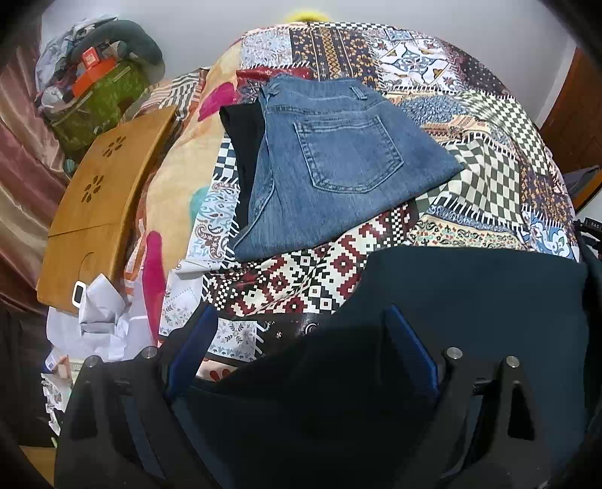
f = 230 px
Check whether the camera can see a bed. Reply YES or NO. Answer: YES
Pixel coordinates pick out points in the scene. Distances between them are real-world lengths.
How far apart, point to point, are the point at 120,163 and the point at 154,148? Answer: Roughly 9.1 cm in a straight line.
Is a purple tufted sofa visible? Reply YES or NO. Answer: NO
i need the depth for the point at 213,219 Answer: Around 26.2 cm.
